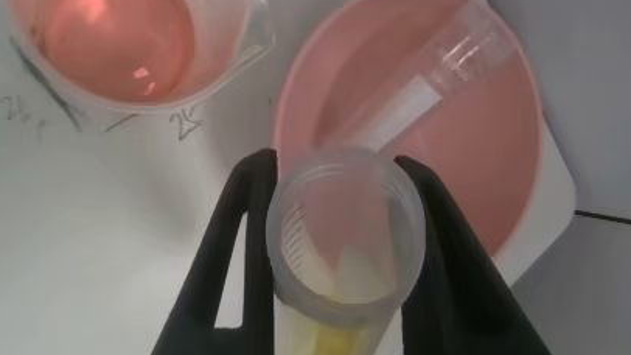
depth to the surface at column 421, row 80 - 25 centimetres
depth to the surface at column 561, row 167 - 39 centimetres
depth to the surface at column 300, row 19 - 29 centimetres
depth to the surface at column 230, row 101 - 27 centimetres
